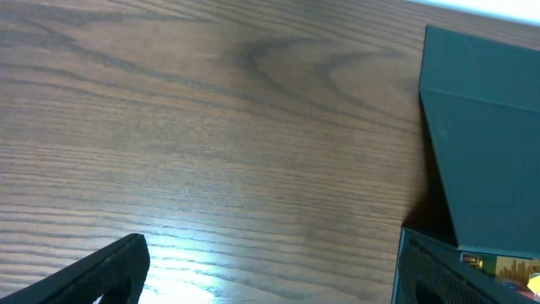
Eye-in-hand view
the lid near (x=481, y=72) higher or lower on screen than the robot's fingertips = higher
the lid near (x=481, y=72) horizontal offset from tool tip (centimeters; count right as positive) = +25.9
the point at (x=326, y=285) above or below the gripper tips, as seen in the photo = below
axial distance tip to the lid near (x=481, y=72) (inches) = 10.8
